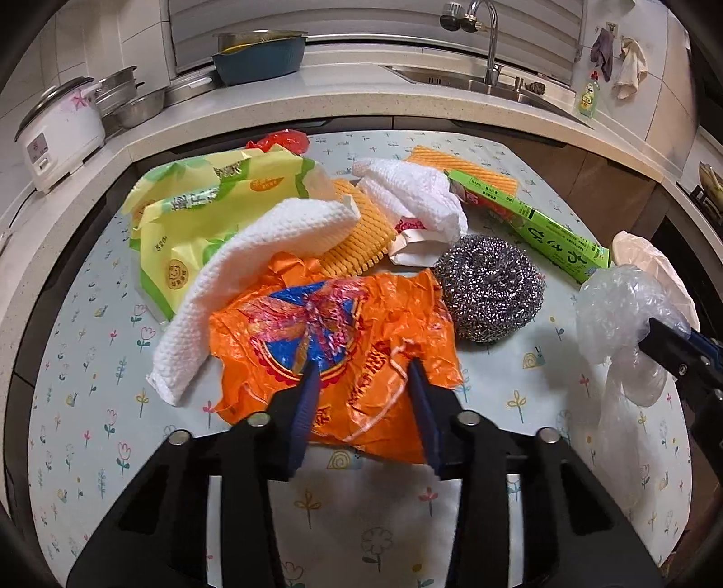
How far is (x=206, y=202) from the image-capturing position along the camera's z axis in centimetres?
14.6

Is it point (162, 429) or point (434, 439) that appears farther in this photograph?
point (162, 429)

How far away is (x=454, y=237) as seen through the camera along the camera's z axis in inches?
7.09

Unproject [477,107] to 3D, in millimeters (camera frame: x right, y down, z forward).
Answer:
(203, -327, 379)

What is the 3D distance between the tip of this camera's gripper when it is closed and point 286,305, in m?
0.054

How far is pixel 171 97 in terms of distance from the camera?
489 millimetres

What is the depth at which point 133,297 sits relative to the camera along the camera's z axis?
0.646 feet

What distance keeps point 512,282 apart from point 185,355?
19.6 centimetres

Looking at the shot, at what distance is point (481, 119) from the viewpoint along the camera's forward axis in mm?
397

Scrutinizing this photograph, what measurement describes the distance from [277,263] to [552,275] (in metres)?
0.227

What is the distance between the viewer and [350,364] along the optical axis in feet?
0.393

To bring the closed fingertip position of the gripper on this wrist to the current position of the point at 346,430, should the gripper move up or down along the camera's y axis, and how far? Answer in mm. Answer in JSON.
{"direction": "down", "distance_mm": 24}

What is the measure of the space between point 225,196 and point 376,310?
0.389 ft

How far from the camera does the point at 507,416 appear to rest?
0.139 m

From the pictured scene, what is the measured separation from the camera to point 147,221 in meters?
0.128

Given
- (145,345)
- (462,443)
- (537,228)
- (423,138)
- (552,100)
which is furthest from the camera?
(552,100)

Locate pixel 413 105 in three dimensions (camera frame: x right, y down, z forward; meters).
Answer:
(0.084, -0.309, 0.378)

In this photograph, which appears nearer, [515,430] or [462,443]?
[462,443]

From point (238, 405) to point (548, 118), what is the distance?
67.6 cm

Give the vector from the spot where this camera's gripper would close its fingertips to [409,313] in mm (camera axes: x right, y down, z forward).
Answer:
(23, -25, 2)

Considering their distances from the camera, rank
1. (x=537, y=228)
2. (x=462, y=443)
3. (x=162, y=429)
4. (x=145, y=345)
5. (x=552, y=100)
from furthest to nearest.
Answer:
(x=552, y=100) > (x=537, y=228) > (x=145, y=345) > (x=162, y=429) > (x=462, y=443)

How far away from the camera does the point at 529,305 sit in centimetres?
14.5

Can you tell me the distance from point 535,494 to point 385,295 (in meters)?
0.109

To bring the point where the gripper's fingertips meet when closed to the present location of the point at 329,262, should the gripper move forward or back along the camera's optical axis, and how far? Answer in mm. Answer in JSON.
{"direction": "forward", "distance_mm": 58}

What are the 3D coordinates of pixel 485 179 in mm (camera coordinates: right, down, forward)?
(137, -127, 270)

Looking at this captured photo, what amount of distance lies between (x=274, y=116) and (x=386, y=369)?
430 millimetres

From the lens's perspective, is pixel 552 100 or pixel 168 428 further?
pixel 552 100
